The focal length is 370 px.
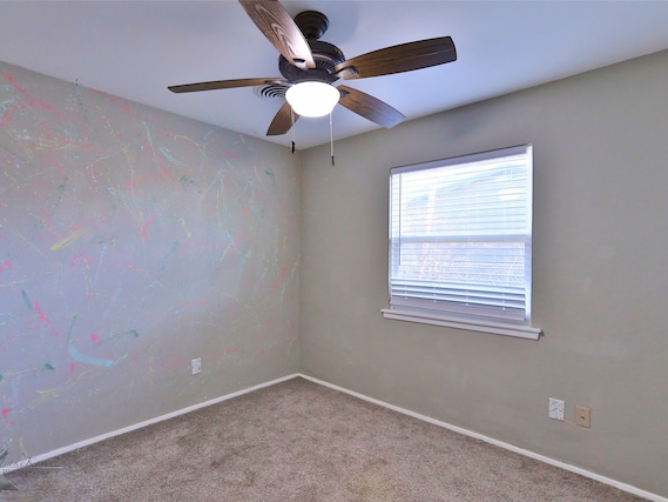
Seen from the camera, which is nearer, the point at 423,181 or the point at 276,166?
the point at 423,181

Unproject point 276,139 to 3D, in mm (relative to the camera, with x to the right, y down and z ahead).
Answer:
(-526, -1021, 3372)

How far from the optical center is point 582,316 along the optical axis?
6.90 feet

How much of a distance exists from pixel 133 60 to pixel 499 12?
6.15 feet

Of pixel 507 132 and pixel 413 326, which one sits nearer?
pixel 507 132

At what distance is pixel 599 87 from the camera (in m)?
2.06

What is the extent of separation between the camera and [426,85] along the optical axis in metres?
2.27

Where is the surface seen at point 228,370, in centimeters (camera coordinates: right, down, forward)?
(-90, 102, 315)

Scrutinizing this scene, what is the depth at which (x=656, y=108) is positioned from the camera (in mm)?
1892

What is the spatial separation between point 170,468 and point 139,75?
2.31 metres

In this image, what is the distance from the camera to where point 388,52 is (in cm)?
139

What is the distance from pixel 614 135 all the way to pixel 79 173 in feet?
10.4

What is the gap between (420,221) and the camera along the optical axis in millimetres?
2823

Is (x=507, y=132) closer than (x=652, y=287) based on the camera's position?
No

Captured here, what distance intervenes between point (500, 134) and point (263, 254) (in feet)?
7.09

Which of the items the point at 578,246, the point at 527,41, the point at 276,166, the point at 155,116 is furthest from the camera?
the point at 276,166

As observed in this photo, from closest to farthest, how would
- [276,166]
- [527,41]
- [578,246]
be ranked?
[527,41], [578,246], [276,166]

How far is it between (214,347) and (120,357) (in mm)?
713

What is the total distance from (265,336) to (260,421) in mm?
852

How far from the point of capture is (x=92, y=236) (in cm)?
238

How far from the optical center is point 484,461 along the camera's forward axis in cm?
222

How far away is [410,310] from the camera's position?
113 inches

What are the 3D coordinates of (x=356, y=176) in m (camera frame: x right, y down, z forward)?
(0.20, -0.65, 3.26)
